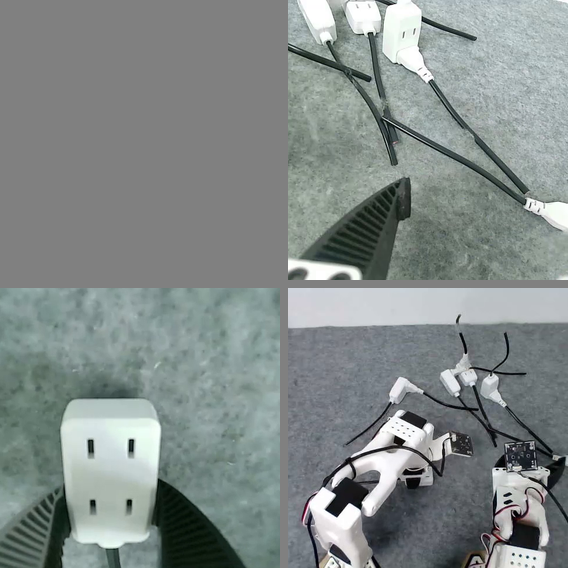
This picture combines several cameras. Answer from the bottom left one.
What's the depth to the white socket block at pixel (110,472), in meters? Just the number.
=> 0.102
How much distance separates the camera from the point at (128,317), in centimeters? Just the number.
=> 10.3
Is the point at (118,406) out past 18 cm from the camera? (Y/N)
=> N
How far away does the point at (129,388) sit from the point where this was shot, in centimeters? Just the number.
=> 11.3
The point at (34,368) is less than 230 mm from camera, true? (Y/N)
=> Y
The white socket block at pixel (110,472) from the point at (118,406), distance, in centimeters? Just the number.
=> 2.2
